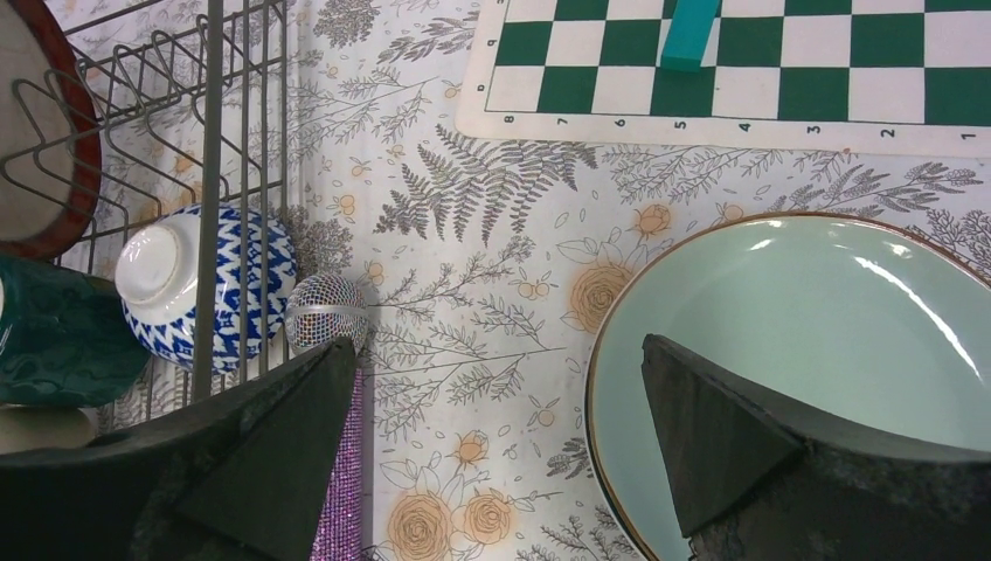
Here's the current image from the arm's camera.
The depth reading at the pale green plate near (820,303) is 267 millimeters.
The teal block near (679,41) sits 265 millimeters from the gripper's fingertips.
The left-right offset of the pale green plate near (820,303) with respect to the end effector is 171 millimeters to the right.
